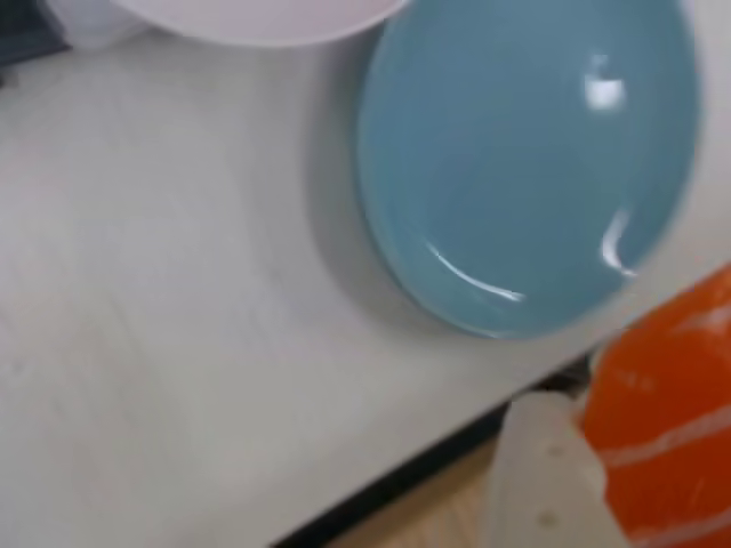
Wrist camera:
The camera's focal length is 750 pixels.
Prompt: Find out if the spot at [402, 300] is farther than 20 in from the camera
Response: No

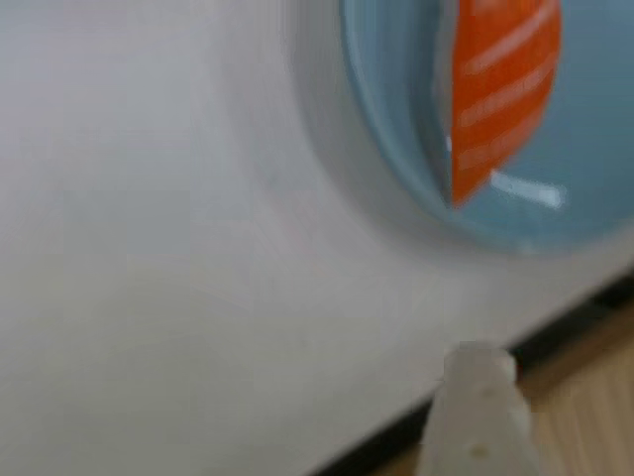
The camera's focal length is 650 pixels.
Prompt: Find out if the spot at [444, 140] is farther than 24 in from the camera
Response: No

